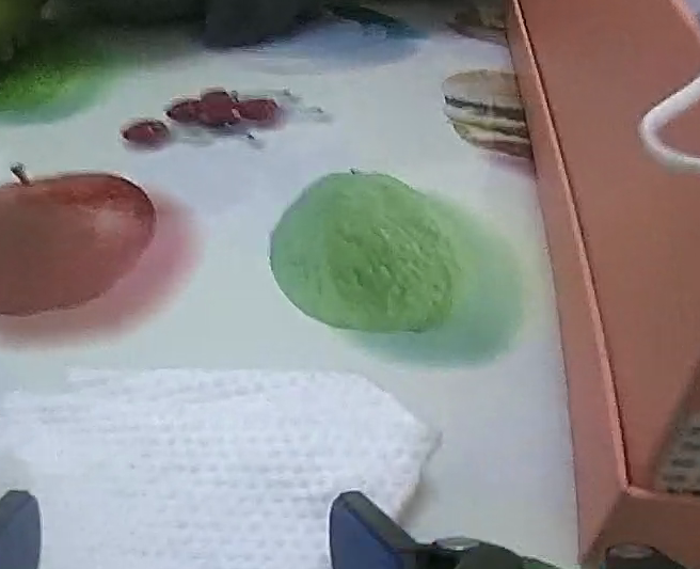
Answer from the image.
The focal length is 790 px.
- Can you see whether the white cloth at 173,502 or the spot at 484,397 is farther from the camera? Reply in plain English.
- The spot at 484,397, it's more distant.
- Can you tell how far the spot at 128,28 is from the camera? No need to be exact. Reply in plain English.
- Around 42 cm.
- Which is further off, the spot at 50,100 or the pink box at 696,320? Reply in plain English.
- That would be the spot at 50,100.
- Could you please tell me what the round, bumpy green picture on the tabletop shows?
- It looks like a round green fruit with a bumpy skin.
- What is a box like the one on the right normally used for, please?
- Holding or storing things.
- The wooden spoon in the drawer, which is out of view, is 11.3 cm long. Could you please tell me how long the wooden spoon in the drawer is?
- The wooden spoon in the drawer is 11.3 cm long.
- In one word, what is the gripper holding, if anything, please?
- Nothing
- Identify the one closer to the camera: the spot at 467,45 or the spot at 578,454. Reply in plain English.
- The spot at 578,454 is closer.
